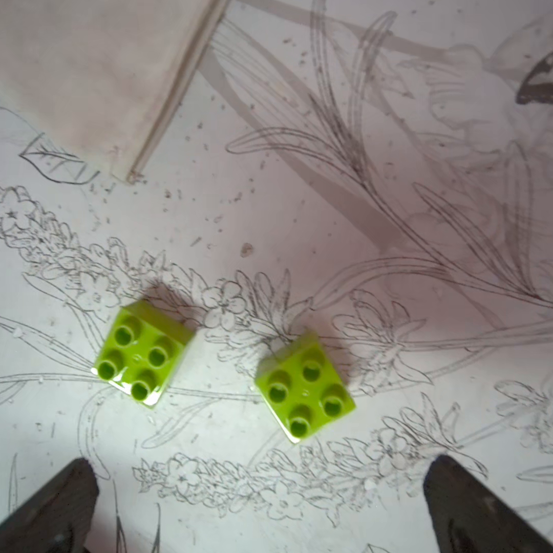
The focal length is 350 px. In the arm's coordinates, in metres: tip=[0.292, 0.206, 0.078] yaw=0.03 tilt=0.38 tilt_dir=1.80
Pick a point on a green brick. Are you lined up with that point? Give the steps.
Green brick: at (297, 379)
Spot straight below the gripper: (271, 403)
Error right in the picture ≈ 0.010 m
Error up in the picture ≈ 0.010 m
Picture right, in the arm's axes = (cos(yaw), sin(yaw)) = (cos(0.03), sin(0.03)) = (1.000, 0.030)
Picture up, in the arm's axes = (-sin(yaw), cos(yaw)) = (-0.030, 1.000)
Move = error right × picture right + error up × picture up = 0.010 × (1.000, 0.030) + 0.010 × (-0.030, 1.000) = (0.010, 0.010) m
New position = tip + move = (0.292, 0.206) + (0.010, 0.010) = (0.302, 0.216) m
Length of the move = √(0.010² + 0.010²) = 0.014 m
Lined up (within 0.02 m)? 0.014 < 0.02, so yes
